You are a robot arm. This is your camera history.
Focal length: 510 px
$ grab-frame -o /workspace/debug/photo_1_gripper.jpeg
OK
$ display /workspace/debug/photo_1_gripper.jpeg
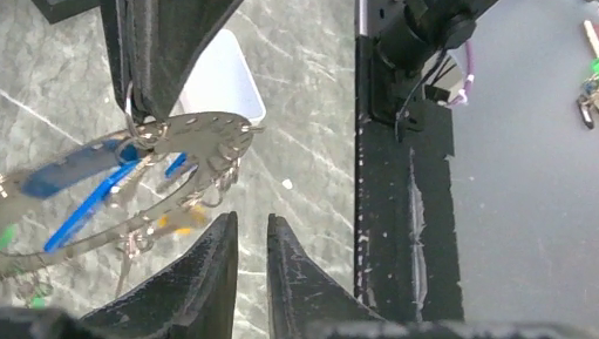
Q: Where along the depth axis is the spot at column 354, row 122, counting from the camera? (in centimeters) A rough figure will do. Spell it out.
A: fifty-five centimetres
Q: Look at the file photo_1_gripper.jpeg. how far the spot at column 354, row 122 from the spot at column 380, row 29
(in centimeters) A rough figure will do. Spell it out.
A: fourteen centimetres
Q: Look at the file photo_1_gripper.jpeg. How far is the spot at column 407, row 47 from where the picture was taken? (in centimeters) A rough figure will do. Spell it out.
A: fifty-six centimetres
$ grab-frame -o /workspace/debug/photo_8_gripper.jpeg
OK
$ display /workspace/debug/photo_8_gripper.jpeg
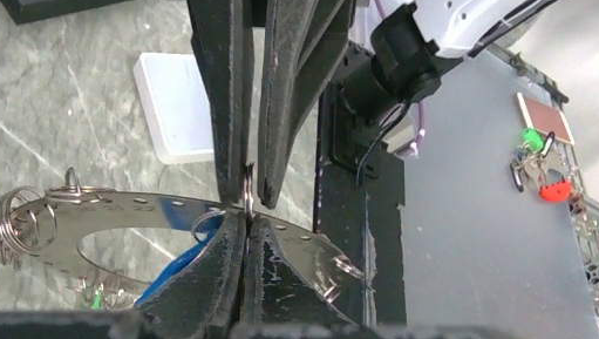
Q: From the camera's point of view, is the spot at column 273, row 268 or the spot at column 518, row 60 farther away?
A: the spot at column 518, row 60
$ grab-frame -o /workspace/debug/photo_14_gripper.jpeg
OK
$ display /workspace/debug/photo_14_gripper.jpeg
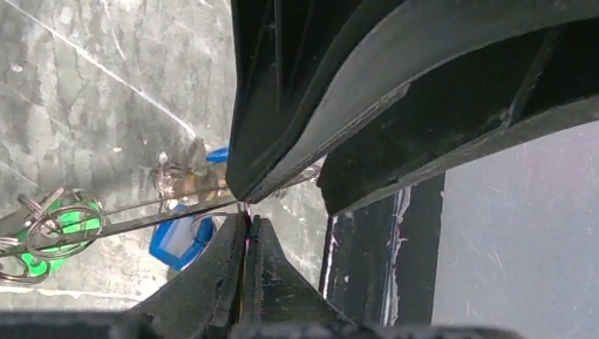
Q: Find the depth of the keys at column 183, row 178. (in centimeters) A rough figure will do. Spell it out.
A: thirty-one centimetres
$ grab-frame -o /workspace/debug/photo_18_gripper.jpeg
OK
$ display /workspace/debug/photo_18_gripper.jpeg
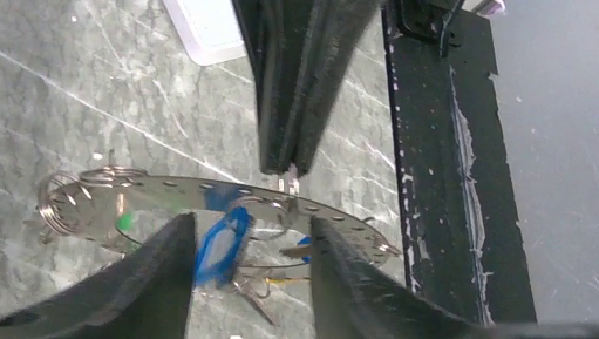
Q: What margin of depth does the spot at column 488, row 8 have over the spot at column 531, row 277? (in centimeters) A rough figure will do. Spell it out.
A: ten centimetres
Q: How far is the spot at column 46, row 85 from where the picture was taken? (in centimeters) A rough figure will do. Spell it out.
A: thirty-one centimetres
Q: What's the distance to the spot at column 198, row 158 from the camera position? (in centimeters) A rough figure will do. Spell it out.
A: thirty-four centimetres
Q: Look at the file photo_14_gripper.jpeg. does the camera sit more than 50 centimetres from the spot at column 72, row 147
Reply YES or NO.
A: NO
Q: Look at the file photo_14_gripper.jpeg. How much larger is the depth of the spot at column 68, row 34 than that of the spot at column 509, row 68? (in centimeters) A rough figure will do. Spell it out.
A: eighteen centimetres
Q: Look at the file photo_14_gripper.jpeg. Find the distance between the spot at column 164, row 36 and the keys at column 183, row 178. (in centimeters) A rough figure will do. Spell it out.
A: nine centimetres
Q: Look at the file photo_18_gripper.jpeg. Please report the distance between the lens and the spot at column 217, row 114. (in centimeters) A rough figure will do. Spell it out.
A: thirty-five centimetres
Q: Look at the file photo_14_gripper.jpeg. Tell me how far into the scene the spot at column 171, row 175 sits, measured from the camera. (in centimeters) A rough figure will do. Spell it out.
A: thirty-one centimetres
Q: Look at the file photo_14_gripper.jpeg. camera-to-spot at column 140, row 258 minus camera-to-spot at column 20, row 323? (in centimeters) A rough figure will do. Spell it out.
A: twenty-six centimetres
